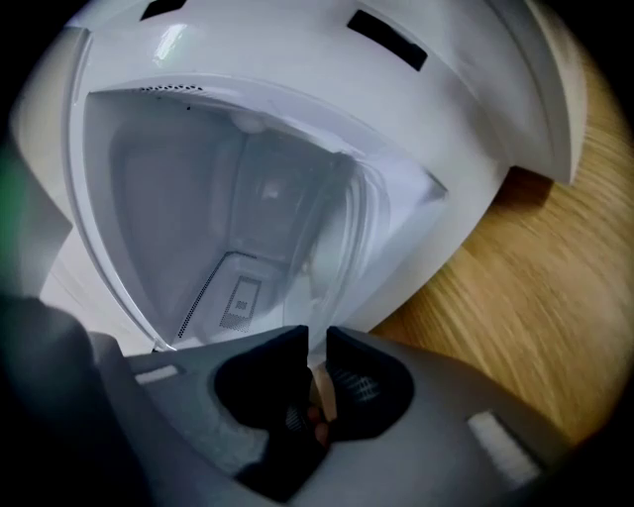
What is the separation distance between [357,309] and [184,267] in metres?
0.264

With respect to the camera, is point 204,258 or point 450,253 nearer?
point 450,253

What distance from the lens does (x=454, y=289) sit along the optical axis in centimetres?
6.8

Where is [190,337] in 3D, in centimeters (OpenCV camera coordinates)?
(-19.3, 13.1, 16.7)

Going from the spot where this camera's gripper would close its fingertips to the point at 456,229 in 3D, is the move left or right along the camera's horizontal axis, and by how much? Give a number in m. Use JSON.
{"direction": "right", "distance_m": 0.069}

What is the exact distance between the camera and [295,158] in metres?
0.239

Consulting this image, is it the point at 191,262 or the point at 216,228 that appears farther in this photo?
the point at 216,228

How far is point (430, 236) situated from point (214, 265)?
1.177 ft

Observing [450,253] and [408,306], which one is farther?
[408,306]

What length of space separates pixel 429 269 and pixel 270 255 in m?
0.348

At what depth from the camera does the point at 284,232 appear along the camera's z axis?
330 millimetres

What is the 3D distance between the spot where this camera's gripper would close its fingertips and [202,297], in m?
0.242

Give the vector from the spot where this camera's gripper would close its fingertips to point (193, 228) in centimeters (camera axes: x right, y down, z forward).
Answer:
(-19.7, -9.1, 9.6)

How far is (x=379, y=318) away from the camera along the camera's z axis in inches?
4.01

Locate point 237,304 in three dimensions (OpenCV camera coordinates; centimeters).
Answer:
(-16.4, 10.9, 27.3)

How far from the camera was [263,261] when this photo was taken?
0.364m

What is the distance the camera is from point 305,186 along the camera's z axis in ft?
0.882

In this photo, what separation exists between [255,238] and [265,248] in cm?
3.6

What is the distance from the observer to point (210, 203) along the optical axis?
22.9cm

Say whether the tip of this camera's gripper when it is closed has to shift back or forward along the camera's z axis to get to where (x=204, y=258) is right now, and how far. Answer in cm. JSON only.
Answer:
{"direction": "forward", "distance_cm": 14.7}

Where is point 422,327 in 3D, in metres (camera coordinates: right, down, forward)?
(0.068, 0.050, 0.079)

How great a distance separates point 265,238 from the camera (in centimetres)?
33.7

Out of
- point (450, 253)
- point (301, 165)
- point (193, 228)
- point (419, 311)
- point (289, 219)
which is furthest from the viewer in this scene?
point (289, 219)

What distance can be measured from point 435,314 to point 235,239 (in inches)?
14.85

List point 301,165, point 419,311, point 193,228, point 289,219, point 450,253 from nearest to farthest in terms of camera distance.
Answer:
point 450,253 → point 419,311 → point 193,228 → point 301,165 → point 289,219

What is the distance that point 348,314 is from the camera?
0.103m
